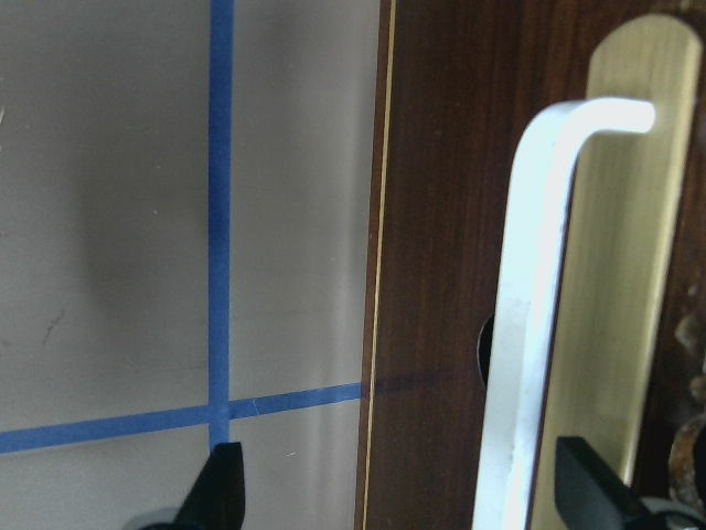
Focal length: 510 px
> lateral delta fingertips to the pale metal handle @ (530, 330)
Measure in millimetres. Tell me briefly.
For the pale metal handle @ (530, 330): 30 mm to the right.
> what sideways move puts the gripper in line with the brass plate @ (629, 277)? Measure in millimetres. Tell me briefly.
Best guess: 56 mm to the right.
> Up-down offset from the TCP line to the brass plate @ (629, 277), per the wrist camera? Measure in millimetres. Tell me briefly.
58 mm up in the wrist view.
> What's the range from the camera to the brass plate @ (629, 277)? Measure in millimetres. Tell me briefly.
The brass plate @ (629, 277) sits about 128 mm away.
